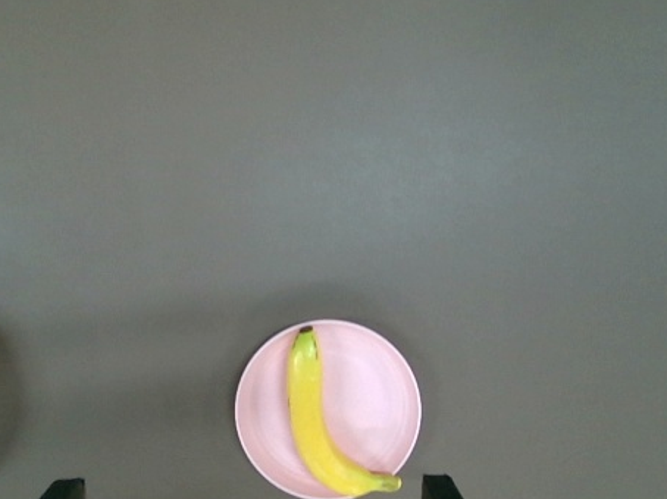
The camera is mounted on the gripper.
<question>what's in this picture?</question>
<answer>a banana lying on a round plate, on a plain grey surface.</answer>
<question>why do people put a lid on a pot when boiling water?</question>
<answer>it keeps the heat in so the water boils faster.</answer>
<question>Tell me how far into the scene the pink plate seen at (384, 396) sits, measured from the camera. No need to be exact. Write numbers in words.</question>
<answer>six hundred nine millimetres</answer>
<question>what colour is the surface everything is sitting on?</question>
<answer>plain grey</answer>
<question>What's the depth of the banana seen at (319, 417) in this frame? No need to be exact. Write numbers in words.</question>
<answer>five hundred eighty-six millimetres</answer>
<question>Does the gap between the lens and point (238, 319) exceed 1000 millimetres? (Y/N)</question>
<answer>N</answer>
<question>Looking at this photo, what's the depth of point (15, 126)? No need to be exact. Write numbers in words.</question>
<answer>five hundred ninety millimetres</answer>
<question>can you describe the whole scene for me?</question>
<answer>a mostly empty, smooth surface is seen from above, with a curved banana on a small round plate near the bottom. dark gripper tips poke in at the bottom edge on either side of the plate. there's a soft shadow around the plate and another dark patch at the left edge.</answer>
